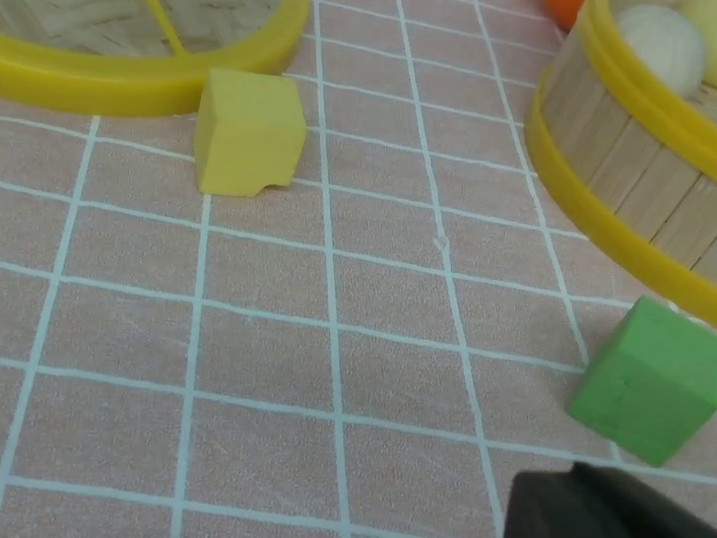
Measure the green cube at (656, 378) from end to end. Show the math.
Real span ≈ 5.0 cm
Edges: (617, 445), (692, 320)
Span in pixels = √((692 - 617)² + (445 - 320)²) = 146 px
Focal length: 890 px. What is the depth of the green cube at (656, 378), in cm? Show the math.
Distance from the camera = focal length × real span / span in pixels = 890 × 5.0 / 146 = 30.5 cm
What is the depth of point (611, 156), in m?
0.377
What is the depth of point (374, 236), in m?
0.366
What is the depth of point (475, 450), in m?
0.299
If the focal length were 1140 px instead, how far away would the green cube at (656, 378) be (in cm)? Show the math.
Distance from the camera = focal length × real span / span in pixels = 1140 × 5.0 / 146 = 39.0 cm
